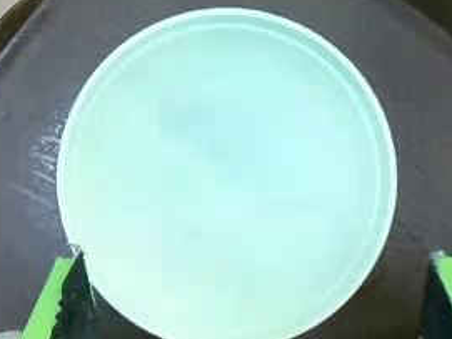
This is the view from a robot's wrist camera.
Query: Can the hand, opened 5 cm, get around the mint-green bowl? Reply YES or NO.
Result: NO
